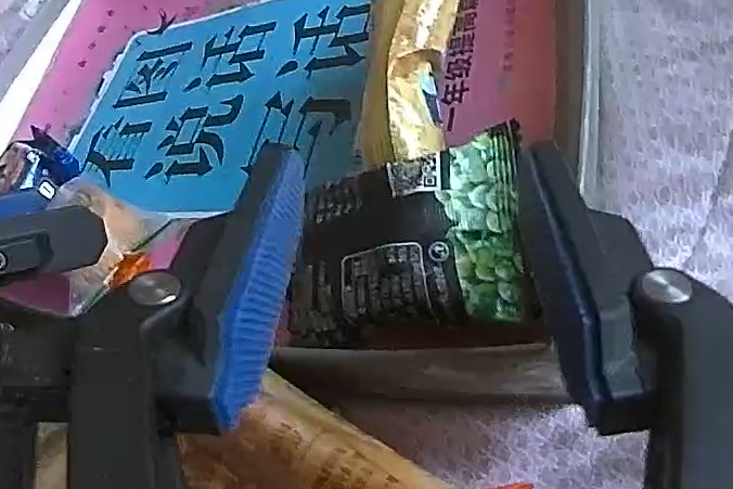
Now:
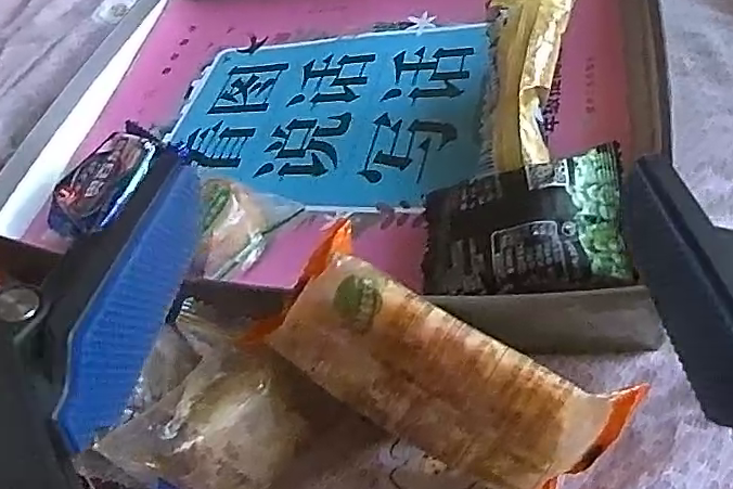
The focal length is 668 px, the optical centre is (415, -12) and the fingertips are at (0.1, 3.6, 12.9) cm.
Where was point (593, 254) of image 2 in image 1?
[471, 287]
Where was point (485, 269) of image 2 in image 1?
[334, 306]
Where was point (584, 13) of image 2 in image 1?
out of view
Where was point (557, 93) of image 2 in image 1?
[469, 51]
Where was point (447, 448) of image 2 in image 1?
out of view
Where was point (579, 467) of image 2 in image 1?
out of view
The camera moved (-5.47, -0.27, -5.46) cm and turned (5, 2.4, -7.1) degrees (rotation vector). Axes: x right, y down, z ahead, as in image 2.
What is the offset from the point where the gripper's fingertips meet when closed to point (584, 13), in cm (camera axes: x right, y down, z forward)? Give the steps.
Match in image 1: out of view, so can't triangulate
Depth by eye ≈ 30.9 cm
Right of the camera ≈ 8.0 cm
Down from the camera ≈ 1.2 cm
Offset = (right, down, depth) − fingertips = (8.0, 1.2, 30.9) − (0.1, 3.6, 12.9) = (7.9, -2.4, 18.0) cm
Would the fingertips close on that exact spot? no
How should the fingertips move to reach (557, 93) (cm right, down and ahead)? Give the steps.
Match in image 1: (469, 51)
Lens distortion: small
Corrected for the turn = (469, 51) rotated by (-5, -2.4, 7.1) degrees = (430, 115)
Parallax in x = 430 − 557 = -127 px
Pixels from centre = 430 − 415 = 15 px
Depth = (focal length × move right − pixels from centre × move ahead) / parallax = (668 × (-5.47) − 15 × (-5.46)) / (-127) = (-3653.96 − (-81.9)) / (-127) = -3572.06 / (-127) = 28.1 cm
Right of the camera ≈ 6.1 cm
Down from the camera ≈ 4.5 cm
Offset = (right, down, depth) − fingertips = (6.1, 4.5, 28.1) − (0.1, 3.6, 12.9) = (6.0, 0.9, 15.2) cm
Would the fingertips close on that exact spot? no
